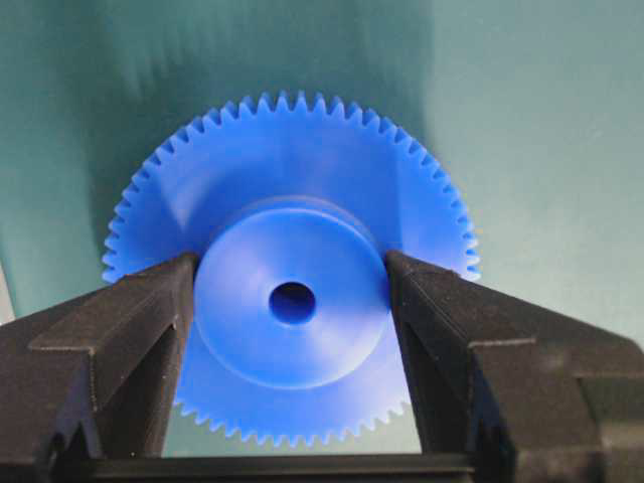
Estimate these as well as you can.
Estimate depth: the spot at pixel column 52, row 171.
18cm.

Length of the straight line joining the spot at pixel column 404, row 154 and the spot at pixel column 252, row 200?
4cm.

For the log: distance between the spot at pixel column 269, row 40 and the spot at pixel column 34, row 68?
6cm.

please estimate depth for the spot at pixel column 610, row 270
19cm.

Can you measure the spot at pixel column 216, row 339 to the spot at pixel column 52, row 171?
7cm.

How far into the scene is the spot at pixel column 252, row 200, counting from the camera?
17cm.

